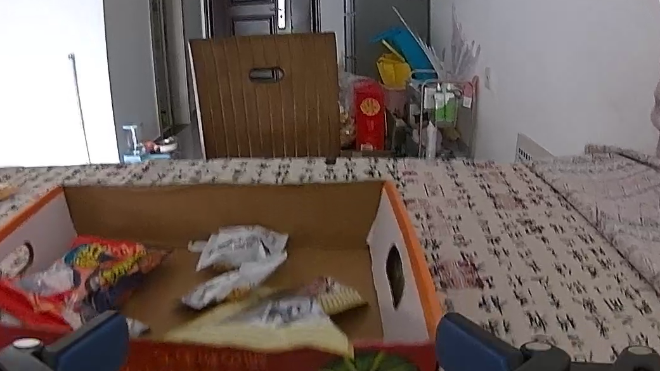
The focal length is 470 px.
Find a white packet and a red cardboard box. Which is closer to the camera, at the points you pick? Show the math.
White packet: at (235, 246), depth: about 40.2 cm
Red cardboard box: at (351, 232), depth: about 44.4 cm
Compare the depths: 40.2 < 44.4
Answer: white packet
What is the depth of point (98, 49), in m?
2.620
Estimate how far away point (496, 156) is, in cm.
172.7
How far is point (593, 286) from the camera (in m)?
0.358
